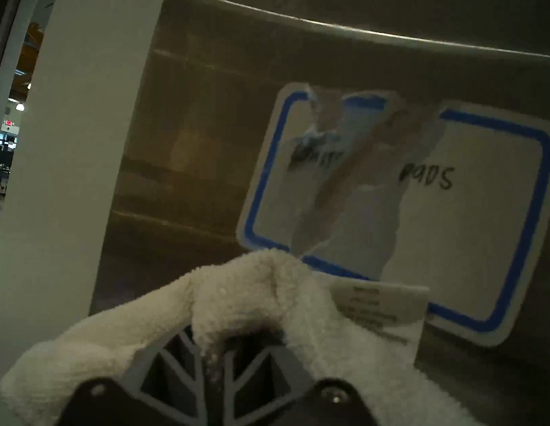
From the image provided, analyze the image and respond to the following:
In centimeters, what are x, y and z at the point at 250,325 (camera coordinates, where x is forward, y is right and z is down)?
(9.2, -0.6, 3.2)

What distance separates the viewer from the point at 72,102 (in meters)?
0.265

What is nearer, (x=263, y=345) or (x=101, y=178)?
(x=263, y=345)

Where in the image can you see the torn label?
(398, 202)

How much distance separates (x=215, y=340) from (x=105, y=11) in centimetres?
30.3

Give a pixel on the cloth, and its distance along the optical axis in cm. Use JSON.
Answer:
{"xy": [257, 292], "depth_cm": 9.5}

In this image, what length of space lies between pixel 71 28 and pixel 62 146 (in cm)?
13.2

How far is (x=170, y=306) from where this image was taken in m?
0.109

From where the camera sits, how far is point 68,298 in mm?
232

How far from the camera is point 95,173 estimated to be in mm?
234

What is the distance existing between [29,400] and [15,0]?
1.901 m

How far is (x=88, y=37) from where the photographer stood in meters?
0.268

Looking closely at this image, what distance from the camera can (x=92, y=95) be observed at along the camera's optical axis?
0.250 m

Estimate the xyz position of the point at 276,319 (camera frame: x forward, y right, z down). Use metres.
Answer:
(0.092, 0.001, 0.030)

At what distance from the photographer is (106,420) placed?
54 millimetres

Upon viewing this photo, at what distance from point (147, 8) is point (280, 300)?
0.245 metres

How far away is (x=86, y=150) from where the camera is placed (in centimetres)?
24.4

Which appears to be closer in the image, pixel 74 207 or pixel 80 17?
pixel 74 207

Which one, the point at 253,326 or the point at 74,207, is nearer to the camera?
the point at 253,326
